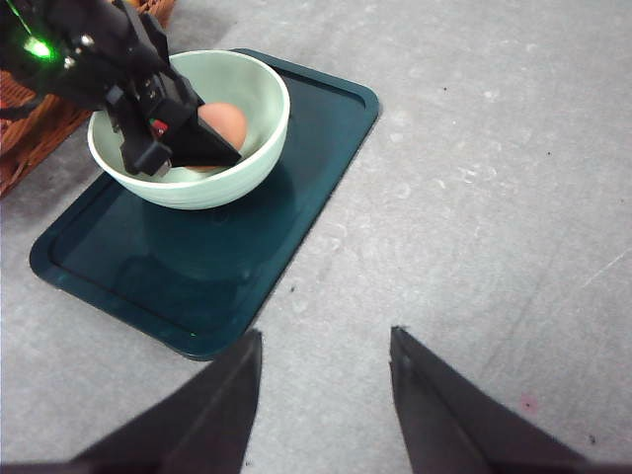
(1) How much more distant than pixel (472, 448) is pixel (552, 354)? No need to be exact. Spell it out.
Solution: two hundred eight millimetres
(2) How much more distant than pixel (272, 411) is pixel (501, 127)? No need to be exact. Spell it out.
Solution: one hundred twenty-three millimetres
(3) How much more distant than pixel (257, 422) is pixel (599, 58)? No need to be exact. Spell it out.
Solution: one hundred seventy-six millimetres
